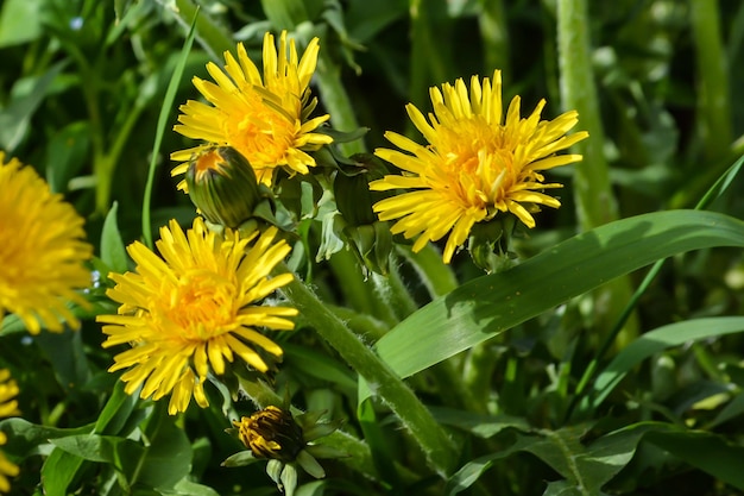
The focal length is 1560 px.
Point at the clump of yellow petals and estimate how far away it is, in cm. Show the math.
Position in the image: (472, 163)
Edges: (374, 211), (574, 111)
Apparent size = √((574 - 374)² + (211 - 111)²) = 224 px
Real size ≈ 3.8 cm
Distance = focal length × real size / apparent size = 1560 × 3.8 / 224 = 26.5 cm
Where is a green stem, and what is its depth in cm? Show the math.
Position in the image: (376, 376)
Edges: (278, 269), (454, 464)
Apparent size = √((454 - 278)² + (464 - 269)²) = 263 px
Real size ≈ 4.7 cm
Distance = focal length × real size / apparent size = 1560 × 4.7 / 263 = 27.9 cm
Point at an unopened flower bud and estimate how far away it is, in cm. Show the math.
Position in the image: (222, 186)
Edges: (205, 151), (241, 223)
Apparent size = √((241 - 205)² + (223 - 151)²) = 80 px
Real size ≈ 1.3 cm
Distance = focal length × real size / apparent size = 1560 × 1.3 / 80 = 25.4 cm
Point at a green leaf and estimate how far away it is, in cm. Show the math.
Position in the image: (166, 114)
Edges: (145, 243), (190, 2)
Apparent size = √((190 - 145)² + (243 - 2)²) = 245 px
Real size ≈ 4.8 cm
Distance = focal length × real size / apparent size = 1560 × 4.8 / 245 = 30.6 cm
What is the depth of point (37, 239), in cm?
23.7
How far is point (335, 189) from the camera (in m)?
0.27
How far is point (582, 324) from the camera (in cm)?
36.3
